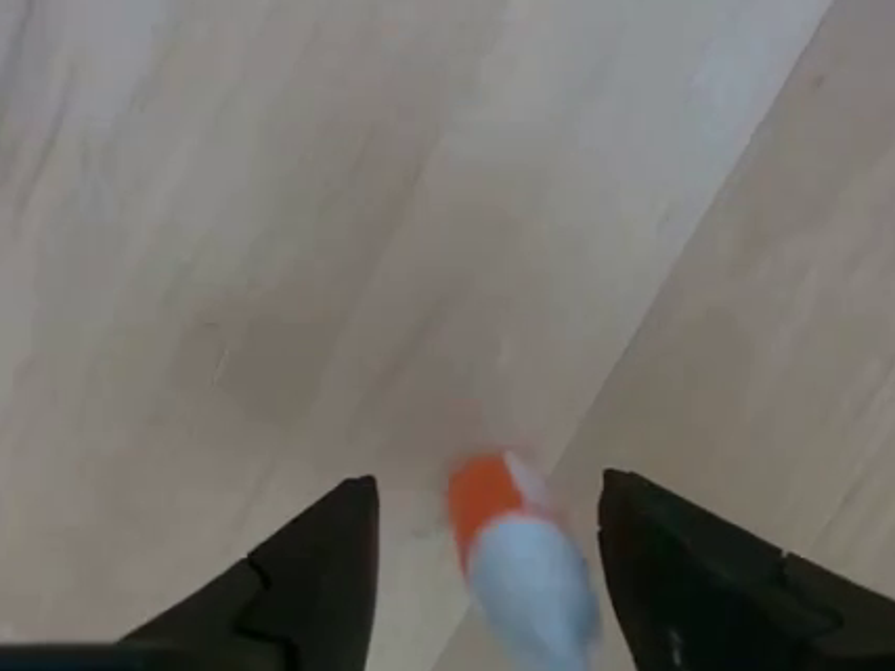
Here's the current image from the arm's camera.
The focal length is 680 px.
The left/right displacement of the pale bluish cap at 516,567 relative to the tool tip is 4 millimeters right.
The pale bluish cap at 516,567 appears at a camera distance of 102 millimeters.
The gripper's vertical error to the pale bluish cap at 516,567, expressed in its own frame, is 7 millimeters down.
